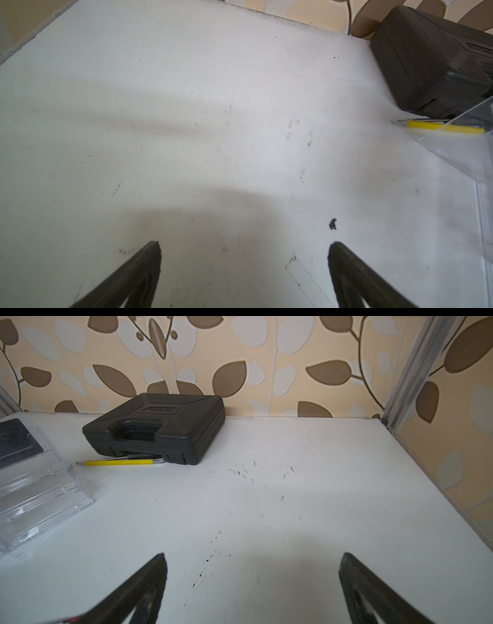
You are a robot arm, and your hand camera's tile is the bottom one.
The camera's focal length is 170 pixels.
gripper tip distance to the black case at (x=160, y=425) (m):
0.322
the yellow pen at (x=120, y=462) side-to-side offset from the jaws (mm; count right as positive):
-260
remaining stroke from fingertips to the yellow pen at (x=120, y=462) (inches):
9.6
